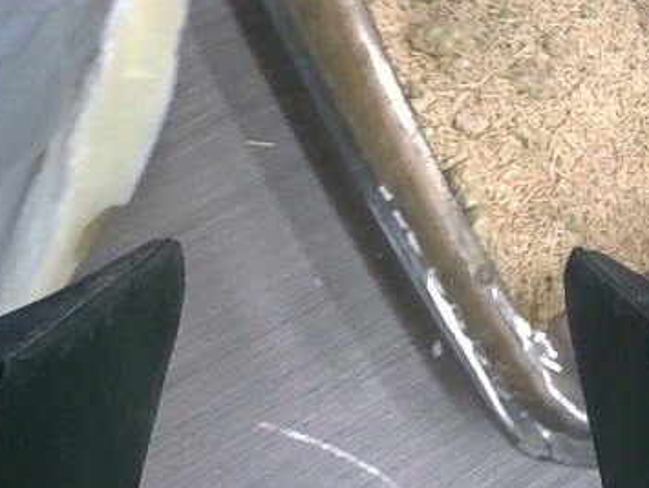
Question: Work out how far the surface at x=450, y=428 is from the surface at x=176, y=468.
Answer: 13.5 cm.

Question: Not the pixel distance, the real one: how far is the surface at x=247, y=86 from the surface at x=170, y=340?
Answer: 24.4 cm.

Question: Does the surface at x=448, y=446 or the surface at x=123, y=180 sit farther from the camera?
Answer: The surface at x=448, y=446.

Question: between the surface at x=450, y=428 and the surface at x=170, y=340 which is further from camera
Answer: The surface at x=450, y=428.

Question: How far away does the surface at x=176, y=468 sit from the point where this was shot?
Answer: 35.4 cm.

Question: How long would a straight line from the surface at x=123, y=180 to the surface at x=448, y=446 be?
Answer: 21.6 cm.

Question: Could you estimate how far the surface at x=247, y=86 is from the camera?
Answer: 37.0 cm.

